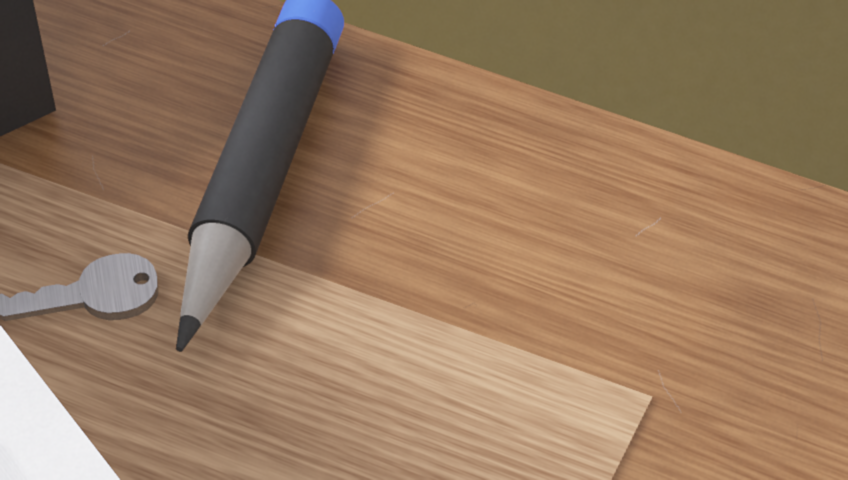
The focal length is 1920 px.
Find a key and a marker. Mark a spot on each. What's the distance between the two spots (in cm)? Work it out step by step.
Key: at (93, 291), depth: about 46.4 cm
Marker: at (257, 156), depth: about 47.5 cm
Offset across the image: about 5.1 cm
Depth offset = 47.5 - 46.4 = 1.1 cm
Straight-line distance = sqrt(offset across the image^2 + depth offset^2) = sqrt(5.1^2 + 1.1^2) = 5.2 cm
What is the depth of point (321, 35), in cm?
50.9
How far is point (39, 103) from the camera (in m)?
0.51
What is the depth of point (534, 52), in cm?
147.5
